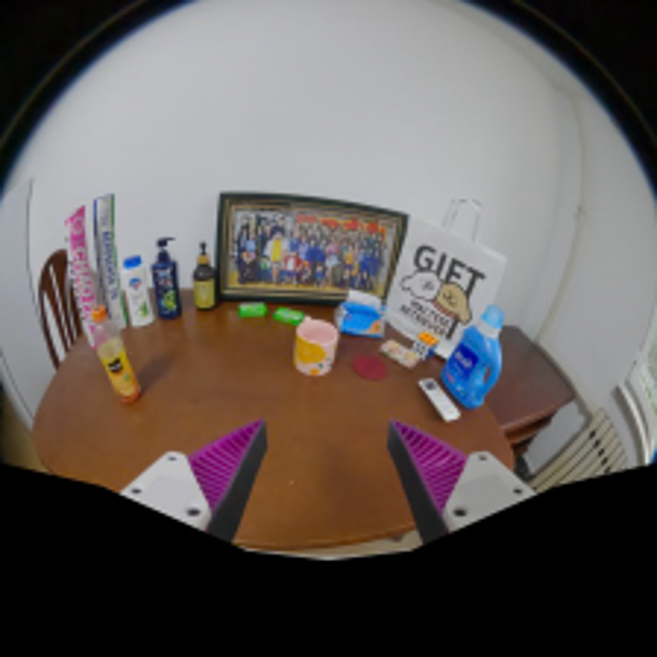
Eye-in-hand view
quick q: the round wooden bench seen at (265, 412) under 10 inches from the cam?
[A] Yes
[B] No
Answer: [B]
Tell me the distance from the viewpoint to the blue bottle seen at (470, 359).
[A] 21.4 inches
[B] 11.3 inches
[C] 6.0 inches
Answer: [A]
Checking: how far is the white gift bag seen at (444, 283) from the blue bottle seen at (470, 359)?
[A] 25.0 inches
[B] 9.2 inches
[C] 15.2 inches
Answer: [B]
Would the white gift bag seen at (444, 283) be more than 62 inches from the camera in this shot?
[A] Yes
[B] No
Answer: [B]
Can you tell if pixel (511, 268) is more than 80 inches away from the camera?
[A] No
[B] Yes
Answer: [A]
